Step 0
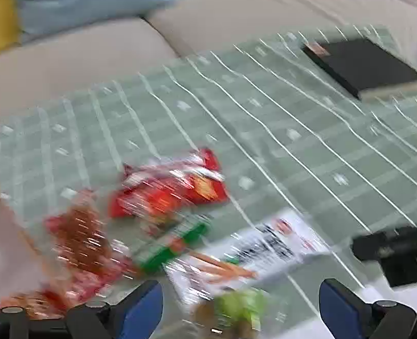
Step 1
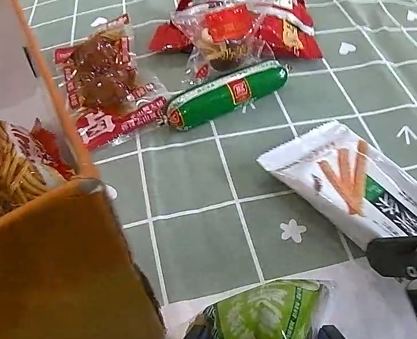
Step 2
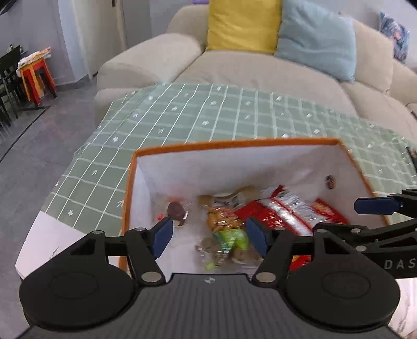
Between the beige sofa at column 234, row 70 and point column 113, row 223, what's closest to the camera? point column 113, row 223
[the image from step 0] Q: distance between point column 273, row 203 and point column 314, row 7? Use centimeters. about 65.0cm
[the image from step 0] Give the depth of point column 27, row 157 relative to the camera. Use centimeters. about 52.5cm
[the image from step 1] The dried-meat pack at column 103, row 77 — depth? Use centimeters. about 29.2cm
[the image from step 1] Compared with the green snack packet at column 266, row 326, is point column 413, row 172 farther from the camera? yes
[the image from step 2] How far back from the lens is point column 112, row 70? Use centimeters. about 59.9cm
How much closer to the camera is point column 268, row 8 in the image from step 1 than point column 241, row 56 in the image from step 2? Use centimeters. 47.5cm
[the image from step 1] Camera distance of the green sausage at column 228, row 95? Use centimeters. about 26.0cm
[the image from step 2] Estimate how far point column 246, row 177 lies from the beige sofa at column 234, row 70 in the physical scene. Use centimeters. about 54.6cm
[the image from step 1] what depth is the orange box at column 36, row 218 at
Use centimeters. about 9.4cm
